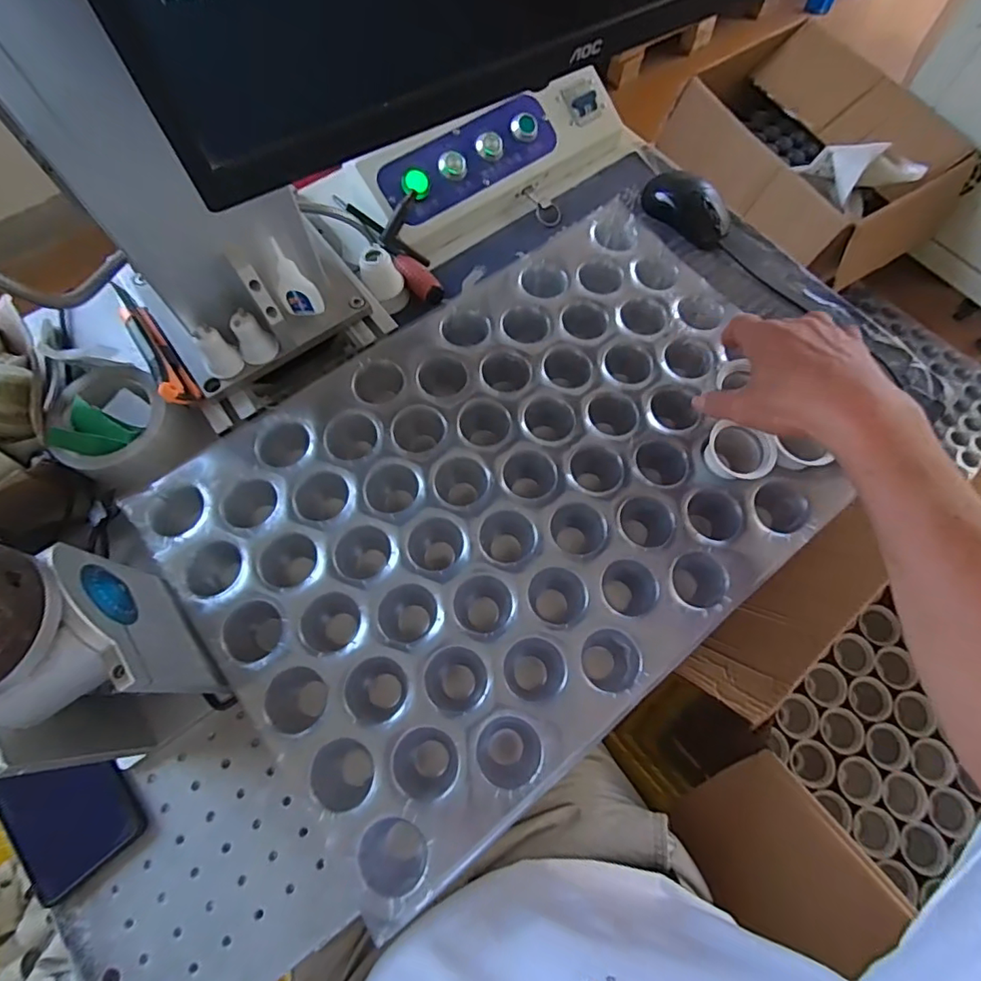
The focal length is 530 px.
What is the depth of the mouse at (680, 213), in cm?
60.2
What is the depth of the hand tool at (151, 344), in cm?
46.7
